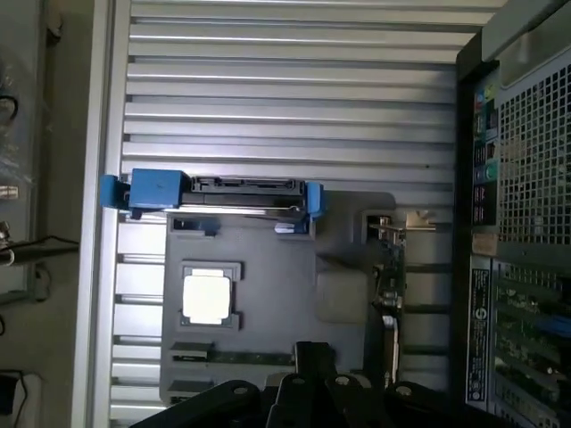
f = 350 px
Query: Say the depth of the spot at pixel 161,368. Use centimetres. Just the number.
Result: 33
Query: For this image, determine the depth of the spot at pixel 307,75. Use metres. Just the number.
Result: 0.35
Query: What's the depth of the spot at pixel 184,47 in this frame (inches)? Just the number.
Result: 14
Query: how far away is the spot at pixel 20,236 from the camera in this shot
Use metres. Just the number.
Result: 1.06
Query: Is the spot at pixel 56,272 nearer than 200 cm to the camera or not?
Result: Yes
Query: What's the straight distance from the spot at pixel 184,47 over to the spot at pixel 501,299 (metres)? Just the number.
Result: 0.39
